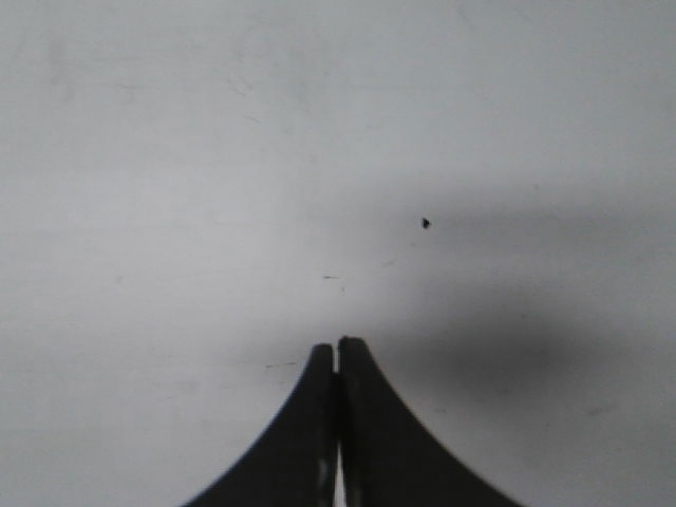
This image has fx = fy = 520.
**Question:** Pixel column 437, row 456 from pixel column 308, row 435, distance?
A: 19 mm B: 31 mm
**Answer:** A: 19 mm

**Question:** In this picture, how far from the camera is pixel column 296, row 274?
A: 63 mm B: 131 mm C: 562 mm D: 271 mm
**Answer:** D: 271 mm

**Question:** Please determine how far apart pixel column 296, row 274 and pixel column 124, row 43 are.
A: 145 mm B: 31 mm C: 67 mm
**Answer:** A: 145 mm

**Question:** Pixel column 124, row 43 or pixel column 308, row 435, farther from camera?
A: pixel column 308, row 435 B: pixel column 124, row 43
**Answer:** B: pixel column 124, row 43

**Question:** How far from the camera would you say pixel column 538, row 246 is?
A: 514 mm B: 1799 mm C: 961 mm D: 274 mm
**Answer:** D: 274 mm

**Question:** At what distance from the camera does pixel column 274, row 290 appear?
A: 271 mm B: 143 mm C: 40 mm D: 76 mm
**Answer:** A: 271 mm

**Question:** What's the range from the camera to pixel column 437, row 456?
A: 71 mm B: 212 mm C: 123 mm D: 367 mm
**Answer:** A: 71 mm

